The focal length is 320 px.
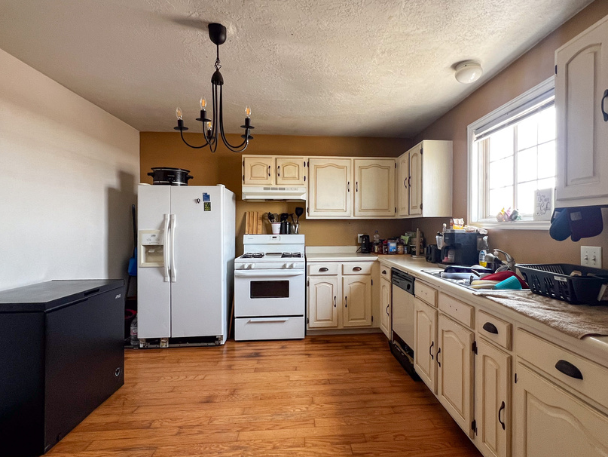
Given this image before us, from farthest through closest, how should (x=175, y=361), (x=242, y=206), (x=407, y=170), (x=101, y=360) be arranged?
(x=242, y=206), (x=407, y=170), (x=175, y=361), (x=101, y=360)

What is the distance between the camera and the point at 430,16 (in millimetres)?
1803

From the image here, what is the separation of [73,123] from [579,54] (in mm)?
3635

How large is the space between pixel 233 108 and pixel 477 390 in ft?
10.4

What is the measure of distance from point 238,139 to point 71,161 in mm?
1793

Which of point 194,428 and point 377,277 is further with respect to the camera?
point 377,277

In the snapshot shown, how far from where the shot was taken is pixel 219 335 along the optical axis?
11.0 ft

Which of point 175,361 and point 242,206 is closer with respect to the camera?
point 175,361

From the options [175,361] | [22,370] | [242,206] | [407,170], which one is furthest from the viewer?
[242,206]

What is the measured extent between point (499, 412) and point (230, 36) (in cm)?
252

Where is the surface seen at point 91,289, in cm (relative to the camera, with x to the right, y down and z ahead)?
(-137, 41, 220)

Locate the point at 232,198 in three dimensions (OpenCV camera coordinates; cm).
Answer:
(-83, -34, 393)

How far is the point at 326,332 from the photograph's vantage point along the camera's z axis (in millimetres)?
3613

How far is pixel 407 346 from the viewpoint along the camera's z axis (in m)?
2.61

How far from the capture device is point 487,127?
2537mm

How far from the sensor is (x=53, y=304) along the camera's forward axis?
185cm

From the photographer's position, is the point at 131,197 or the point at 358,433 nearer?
the point at 358,433

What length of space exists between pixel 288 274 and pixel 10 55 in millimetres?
2712

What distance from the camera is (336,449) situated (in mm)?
1662

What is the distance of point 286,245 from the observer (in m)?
3.91

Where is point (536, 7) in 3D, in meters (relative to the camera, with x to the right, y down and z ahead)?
(1.24, -1.16, 1.66)

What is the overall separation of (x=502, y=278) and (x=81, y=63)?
322cm

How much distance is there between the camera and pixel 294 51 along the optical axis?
7.41ft
